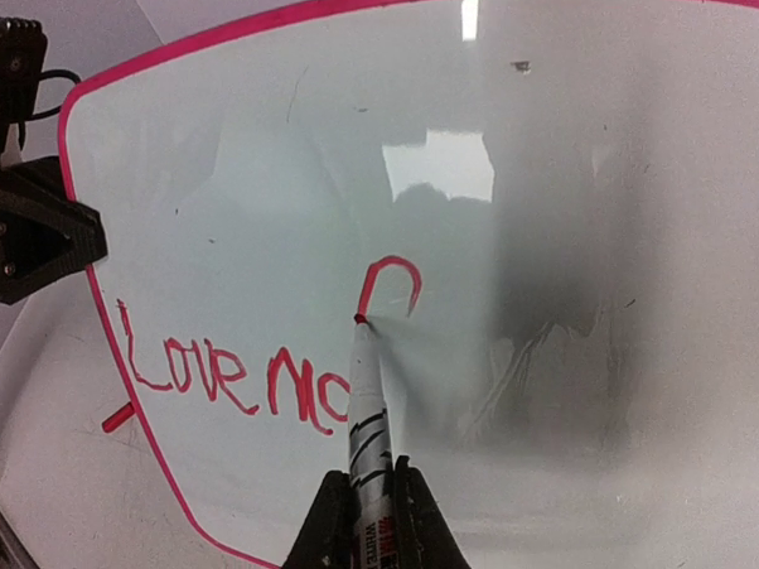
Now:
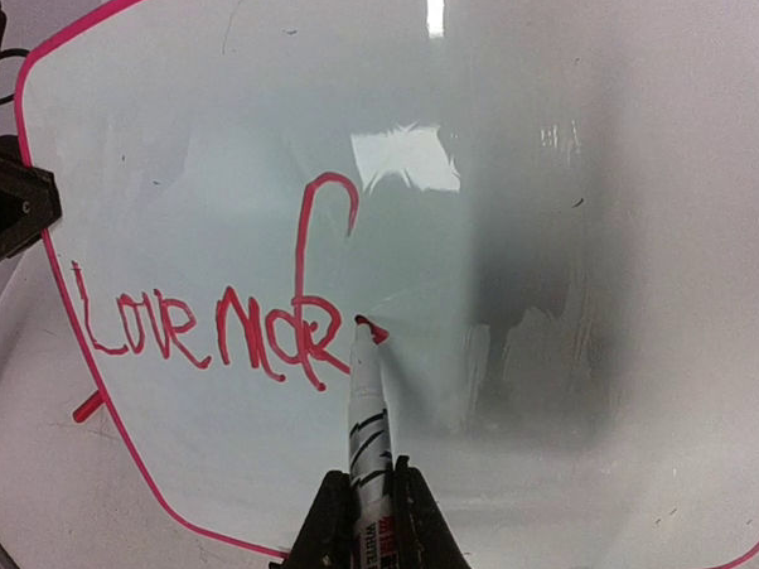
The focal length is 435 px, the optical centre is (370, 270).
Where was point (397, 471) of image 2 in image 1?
on the gripper
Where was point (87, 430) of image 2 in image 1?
[116, 441]
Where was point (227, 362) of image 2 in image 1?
[275, 412]
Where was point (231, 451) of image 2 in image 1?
[270, 487]
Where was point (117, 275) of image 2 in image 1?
[164, 319]
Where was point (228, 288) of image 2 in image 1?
[282, 348]
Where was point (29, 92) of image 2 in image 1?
[74, 129]
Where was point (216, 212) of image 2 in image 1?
[273, 277]
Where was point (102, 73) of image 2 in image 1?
[154, 121]
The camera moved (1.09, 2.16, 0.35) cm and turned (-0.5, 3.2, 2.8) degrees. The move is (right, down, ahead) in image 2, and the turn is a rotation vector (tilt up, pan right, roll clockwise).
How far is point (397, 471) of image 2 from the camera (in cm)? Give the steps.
In image 1: it moves with the camera, so can't triangulate
Depth: about 8.7 cm
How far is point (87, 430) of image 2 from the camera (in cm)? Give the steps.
In image 1: (116, 441)
Lens distortion: too large to triangulate
Depth: about 32.8 cm
